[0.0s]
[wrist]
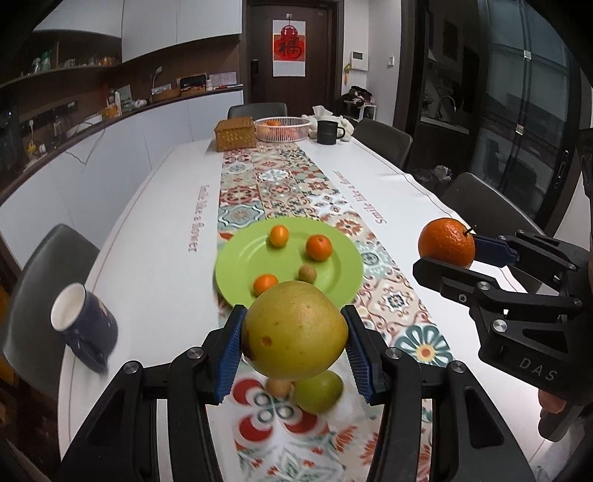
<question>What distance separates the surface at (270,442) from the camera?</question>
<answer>0.170 meters</answer>
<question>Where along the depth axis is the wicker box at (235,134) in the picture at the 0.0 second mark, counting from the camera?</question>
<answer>0.764 meters</answer>
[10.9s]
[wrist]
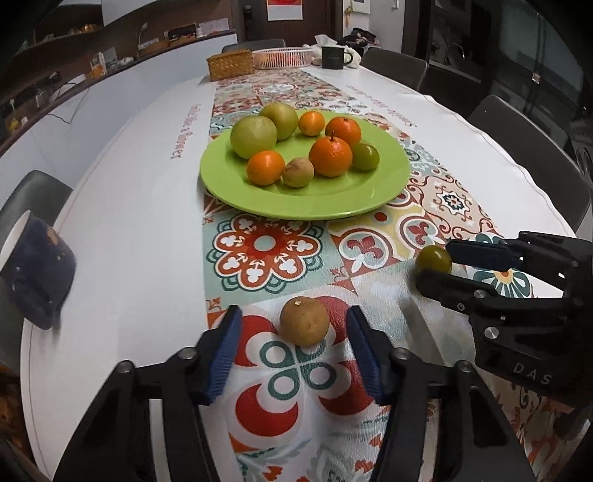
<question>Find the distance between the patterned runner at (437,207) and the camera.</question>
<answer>0.189 meters</answer>
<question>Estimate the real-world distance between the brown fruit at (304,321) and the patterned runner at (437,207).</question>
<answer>0.175 meters</answer>
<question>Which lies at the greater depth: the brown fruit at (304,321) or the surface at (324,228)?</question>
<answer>The surface at (324,228)</answer>
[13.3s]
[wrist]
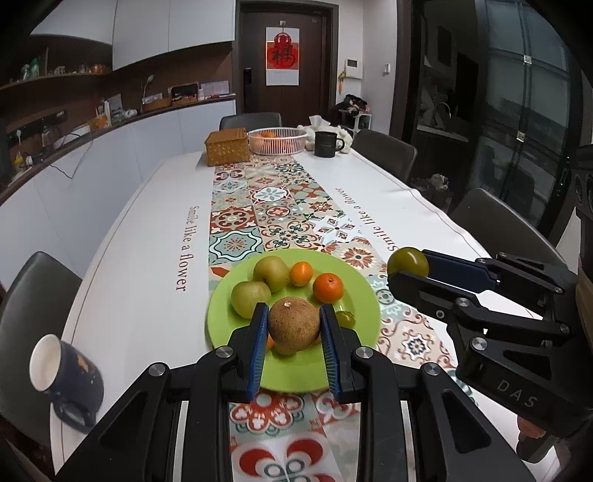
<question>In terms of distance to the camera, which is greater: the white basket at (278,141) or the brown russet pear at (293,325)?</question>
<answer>The white basket</answer>
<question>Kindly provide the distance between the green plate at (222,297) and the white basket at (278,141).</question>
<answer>0.680 meters</answer>
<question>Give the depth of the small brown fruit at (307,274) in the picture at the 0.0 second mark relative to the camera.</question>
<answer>0.311 meters</answer>
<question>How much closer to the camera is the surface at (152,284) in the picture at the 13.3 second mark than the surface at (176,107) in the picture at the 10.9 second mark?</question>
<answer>0.118 meters</answer>
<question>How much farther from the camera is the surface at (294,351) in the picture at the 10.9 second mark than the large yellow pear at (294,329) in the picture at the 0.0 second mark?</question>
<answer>0.035 meters</answer>
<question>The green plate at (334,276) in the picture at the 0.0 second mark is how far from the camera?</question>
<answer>0.330 meters</answer>
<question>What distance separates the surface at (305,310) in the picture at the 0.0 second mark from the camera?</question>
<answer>0.094 meters</answer>
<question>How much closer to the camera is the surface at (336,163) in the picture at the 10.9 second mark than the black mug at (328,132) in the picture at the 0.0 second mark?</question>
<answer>0.631 meters</answer>
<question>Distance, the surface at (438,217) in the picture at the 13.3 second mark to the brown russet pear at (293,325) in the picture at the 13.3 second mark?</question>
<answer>0.562 meters</answer>
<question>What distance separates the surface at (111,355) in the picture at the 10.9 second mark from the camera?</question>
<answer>0.117 meters</answer>
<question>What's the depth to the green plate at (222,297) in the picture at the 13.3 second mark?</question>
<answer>0.286 meters</answer>
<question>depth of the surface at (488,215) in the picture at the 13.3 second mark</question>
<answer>0.403 meters</answer>
